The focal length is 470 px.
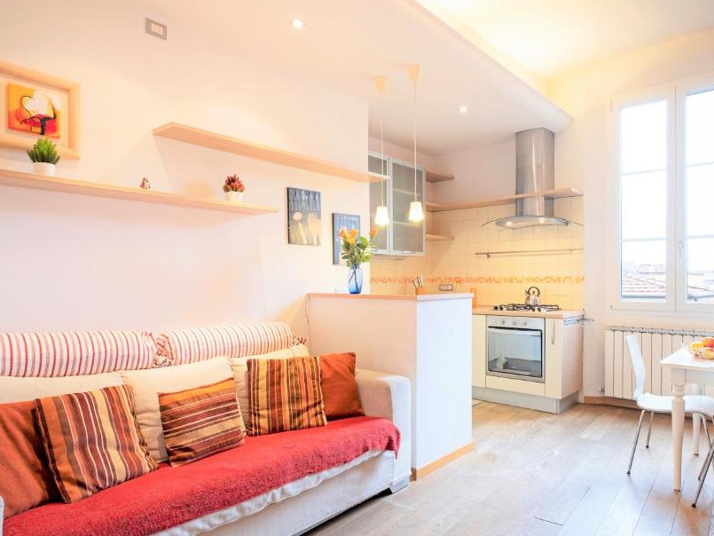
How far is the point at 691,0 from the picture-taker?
3.23m

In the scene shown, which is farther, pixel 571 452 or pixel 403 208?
pixel 403 208

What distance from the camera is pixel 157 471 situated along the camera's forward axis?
1.97 m

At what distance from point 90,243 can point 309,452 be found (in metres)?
1.51

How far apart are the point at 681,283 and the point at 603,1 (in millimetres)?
2348

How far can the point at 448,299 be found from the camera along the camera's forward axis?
300cm

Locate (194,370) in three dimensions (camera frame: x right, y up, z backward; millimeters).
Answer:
(-797, -507, -2388)

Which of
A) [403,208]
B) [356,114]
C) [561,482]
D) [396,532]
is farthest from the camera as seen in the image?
[403,208]

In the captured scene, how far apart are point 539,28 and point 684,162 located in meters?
1.69

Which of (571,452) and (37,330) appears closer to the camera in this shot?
(37,330)

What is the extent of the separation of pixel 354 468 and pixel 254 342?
993 mm

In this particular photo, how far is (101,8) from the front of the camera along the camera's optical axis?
2.53 meters

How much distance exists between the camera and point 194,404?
219cm

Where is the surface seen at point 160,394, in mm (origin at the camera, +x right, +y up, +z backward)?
(-881, -572, -2194)

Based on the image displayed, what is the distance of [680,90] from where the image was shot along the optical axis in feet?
12.8

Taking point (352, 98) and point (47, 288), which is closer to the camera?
point (47, 288)

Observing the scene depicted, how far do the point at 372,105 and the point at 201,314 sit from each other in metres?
2.29

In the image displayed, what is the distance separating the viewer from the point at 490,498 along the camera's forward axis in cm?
249

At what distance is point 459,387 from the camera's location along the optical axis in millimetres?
3112

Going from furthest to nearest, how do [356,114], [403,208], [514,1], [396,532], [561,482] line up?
1. [403,208]
2. [356,114]
3. [514,1]
4. [561,482]
5. [396,532]

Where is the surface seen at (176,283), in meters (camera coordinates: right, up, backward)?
(-1.03, -0.09, -2.78)

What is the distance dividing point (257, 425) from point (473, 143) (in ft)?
12.9

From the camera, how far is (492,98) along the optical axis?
386 cm
